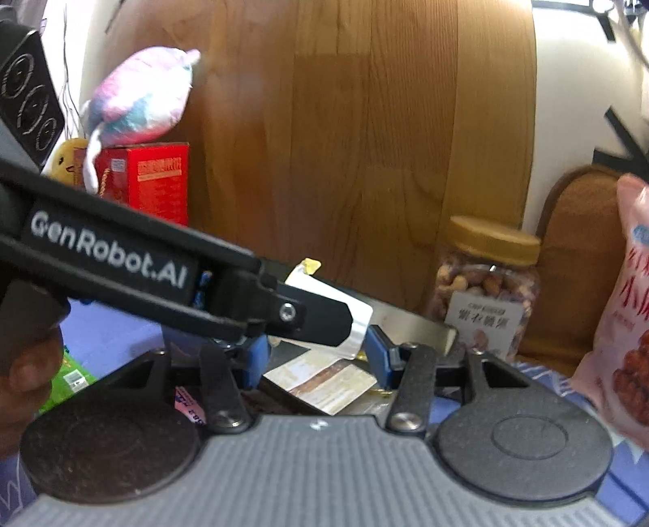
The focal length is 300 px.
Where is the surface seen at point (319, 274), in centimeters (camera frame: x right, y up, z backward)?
(0.4, -1.9, -38.6)

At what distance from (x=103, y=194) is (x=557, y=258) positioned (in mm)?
545

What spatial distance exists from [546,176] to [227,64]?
41.1 cm

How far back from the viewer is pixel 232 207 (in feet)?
1.340

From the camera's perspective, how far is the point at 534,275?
7.96 inches

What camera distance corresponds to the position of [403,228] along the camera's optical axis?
0.319m

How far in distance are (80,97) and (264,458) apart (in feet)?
2.841

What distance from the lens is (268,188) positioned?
1.225ft

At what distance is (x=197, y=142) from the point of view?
398 millimetres

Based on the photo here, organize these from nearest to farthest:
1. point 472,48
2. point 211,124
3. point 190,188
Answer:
point 472,48
point 211,124
point 190,188

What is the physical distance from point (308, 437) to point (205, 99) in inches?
17.36

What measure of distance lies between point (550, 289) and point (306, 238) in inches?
11.72

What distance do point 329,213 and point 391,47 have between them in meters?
0.203

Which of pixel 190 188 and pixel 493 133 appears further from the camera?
pixel 190 188

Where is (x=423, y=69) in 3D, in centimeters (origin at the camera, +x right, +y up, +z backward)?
(10.7, 19.0, -24.4)

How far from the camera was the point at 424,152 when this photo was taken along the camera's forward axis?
0.280 m

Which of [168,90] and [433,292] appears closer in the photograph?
[433,292]

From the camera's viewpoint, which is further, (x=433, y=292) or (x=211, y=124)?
(x=211, y=124)

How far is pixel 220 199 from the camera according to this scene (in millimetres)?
414

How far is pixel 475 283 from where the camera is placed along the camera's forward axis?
0.214 m

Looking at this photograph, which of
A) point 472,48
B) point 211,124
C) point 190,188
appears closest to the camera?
point 472,48

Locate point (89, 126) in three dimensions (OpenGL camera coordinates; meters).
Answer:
(-0.288, 0.170, -0.275)

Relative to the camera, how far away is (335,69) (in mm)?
280
